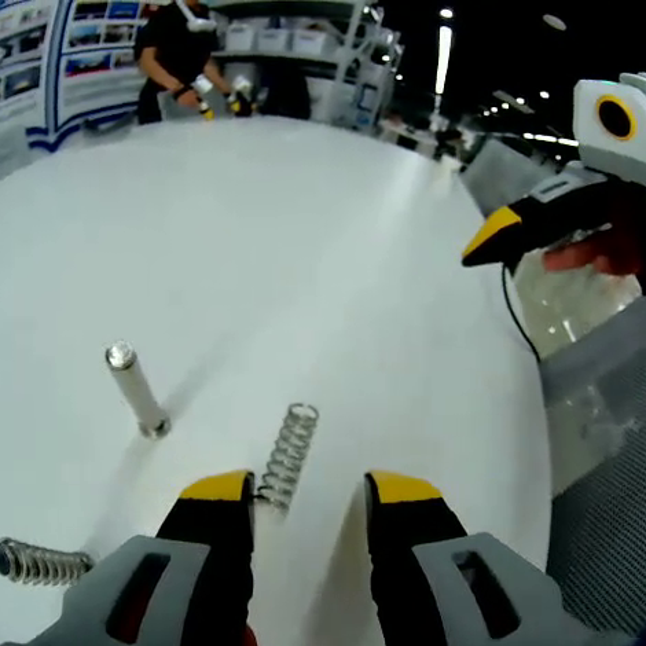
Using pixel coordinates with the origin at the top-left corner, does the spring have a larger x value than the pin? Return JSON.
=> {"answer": "yes"}
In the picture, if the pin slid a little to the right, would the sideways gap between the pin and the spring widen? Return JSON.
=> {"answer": "no"}
